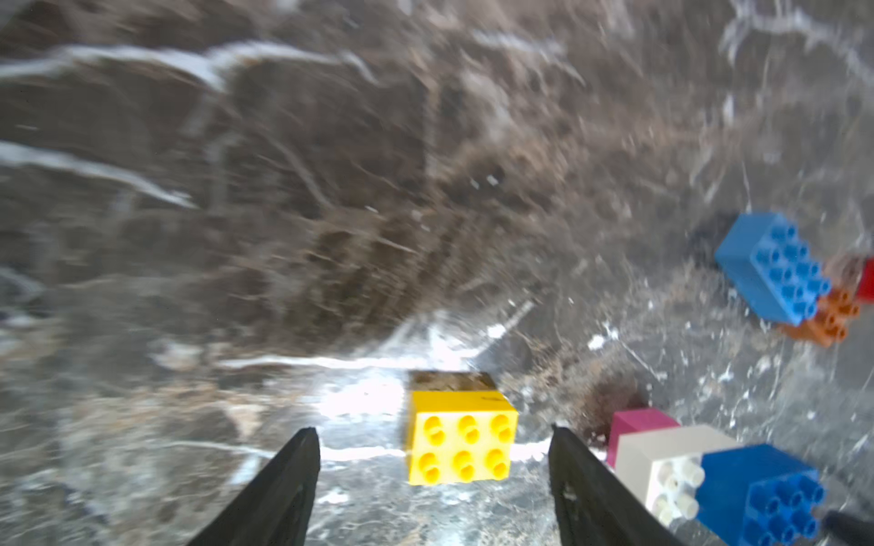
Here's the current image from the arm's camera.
Question: open gripper how much for the yellow brick at (461, 441) in cm? Roughly is fine.
Answer: 5 cm

Question: I want to know how far the yellow brick at (461, 441) is from the camera. Answer in cm. Roughly is fine.
Answer: 14 cm

